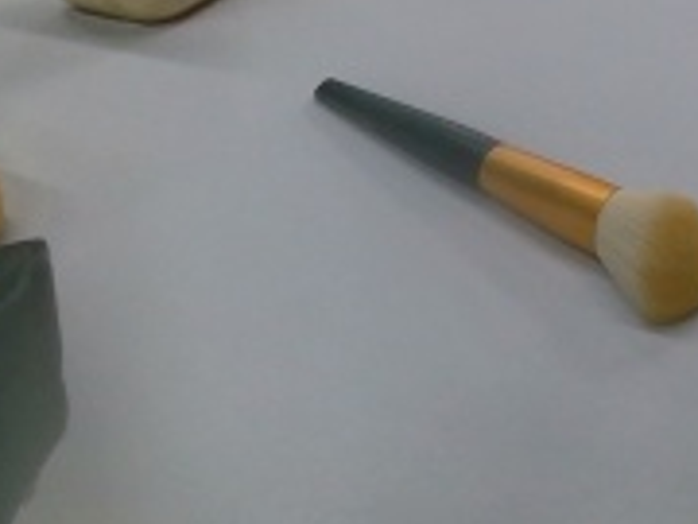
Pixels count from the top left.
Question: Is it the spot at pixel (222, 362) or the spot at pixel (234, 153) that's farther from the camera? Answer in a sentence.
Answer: The farther one is the spot at pixel (234, 153).

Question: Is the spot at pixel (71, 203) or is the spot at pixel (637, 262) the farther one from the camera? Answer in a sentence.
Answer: It's the spot at pixel (71, 203).

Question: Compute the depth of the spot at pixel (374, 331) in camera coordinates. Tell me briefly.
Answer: Approximately 0.228 metres.

